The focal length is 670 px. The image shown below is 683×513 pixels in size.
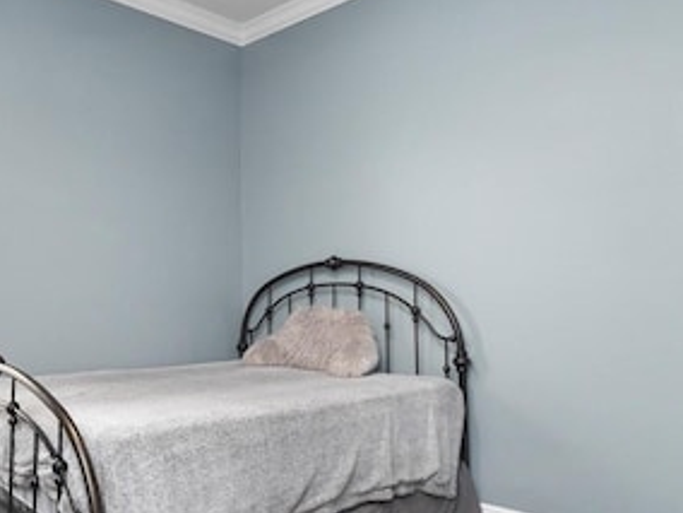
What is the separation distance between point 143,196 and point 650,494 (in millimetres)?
2777

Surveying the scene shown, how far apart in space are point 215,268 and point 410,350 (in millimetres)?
1330

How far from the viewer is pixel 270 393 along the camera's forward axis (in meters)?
2.66

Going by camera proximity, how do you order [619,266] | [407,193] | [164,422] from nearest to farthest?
[164,422]
[619,266]
[407,193]

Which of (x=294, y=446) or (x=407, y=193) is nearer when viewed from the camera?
(x=294, y=446)

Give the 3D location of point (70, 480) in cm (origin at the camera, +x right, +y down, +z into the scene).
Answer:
(-81, 67, 185)

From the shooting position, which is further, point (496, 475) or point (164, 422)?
point (496, 475)

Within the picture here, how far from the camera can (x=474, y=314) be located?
3.40 m

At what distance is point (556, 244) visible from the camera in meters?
3.19

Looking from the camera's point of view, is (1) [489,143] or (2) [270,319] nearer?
(1) [489,143]

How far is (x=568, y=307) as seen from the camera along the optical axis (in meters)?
3.14

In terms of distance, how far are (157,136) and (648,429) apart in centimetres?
281

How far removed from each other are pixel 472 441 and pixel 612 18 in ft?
6.41

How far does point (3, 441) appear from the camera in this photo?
2168 millimetres

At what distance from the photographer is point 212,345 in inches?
161

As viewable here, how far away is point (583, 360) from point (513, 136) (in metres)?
1.05

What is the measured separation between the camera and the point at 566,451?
310cm

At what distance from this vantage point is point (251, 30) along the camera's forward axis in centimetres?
436

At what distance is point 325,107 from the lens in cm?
402

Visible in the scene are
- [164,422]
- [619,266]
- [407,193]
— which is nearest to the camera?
[164,422]

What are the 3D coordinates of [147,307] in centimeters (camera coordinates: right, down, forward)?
(-113, 30, 369)

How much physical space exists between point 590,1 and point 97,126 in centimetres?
239

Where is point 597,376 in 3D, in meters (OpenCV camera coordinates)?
(1.02, 0.51, 3.06)
